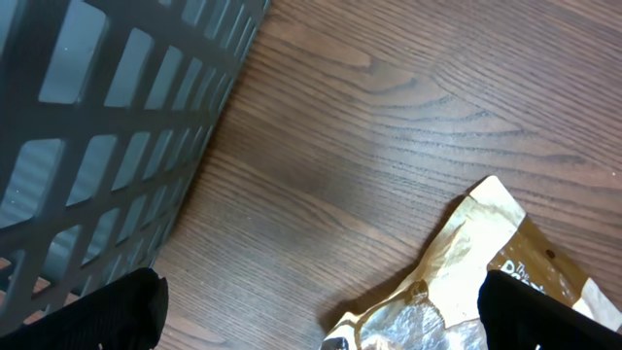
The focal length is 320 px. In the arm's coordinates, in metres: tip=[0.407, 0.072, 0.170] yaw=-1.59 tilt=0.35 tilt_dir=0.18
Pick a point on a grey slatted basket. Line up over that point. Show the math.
Grey slatted basket: at (97, 116)
Where the gripper would land: (325, 191)
Error right in the image ≈ -0.065 m
Error up in the image ≈ 0.051 m
Image right, in the arm's axes = (cos(yaw), sin(yaw)) = (cos(-1.59), sin(-1.59)) = (-0.019, -1.000)
Image up, in the arm's axes = (-sin(yaw), cos(yaw)) = (1.000, -0.019)
Move = error right · image right + error up · image up = -0.065 · (-0.019, -1.000) + 0.051 · (1.000, -0.019) = (0.052, 0.064) m
New position = tip + move = (0.407, 0.072) + (0.052, 0.064) = (0.459, 0.136) m
Length of the move = √(0.052² + 0.064²) = 0.082 m
Lined up already (within 0.02 m)? 0.082 ≥ 0.02, so no
